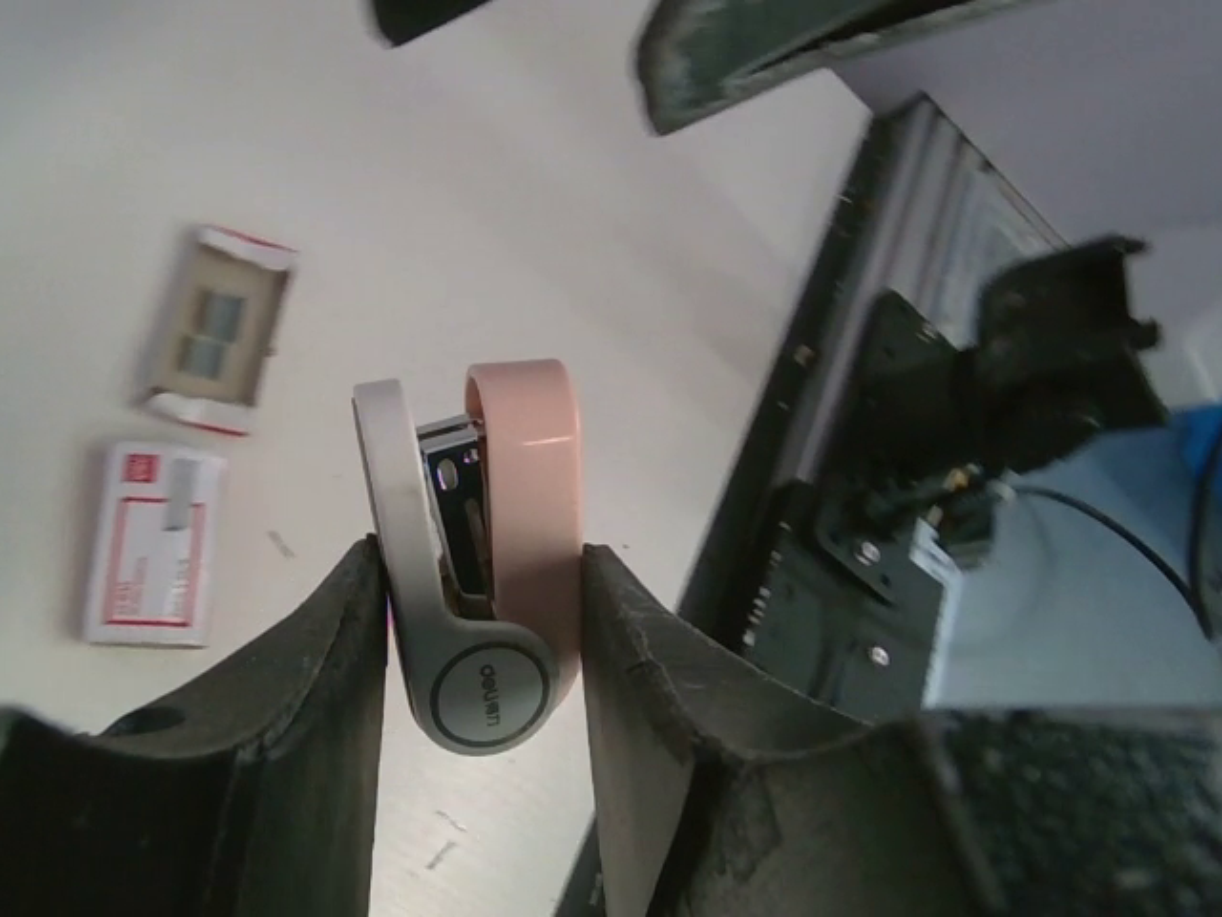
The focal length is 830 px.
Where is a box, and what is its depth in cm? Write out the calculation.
Location: (146, 610)
Edge pixels: (143, 645), (164, 444)
Size in the image = sqrt((164 - 143)^2 + (645 - 444)^2) = 202 px
Physical size ≈ 6.8 cm
Distance from the camera = focal length * physical size / size in the image = 830 * 6.8 / 202 = 27.9 cm
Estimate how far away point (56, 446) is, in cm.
28.1
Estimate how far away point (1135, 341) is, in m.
0.34
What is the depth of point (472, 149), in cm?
40.3
